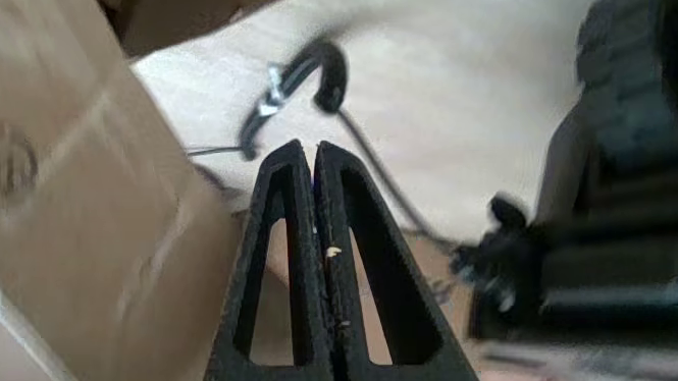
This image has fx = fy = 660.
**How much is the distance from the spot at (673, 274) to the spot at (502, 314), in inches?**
Estimated: 5 inches.

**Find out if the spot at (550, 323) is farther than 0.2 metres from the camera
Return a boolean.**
true

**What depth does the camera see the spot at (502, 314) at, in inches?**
About 17 inches.

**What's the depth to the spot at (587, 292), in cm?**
Approximately 38 centimetres.

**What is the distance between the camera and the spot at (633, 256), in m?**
0.36 metres.

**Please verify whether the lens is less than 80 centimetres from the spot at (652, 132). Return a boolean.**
true

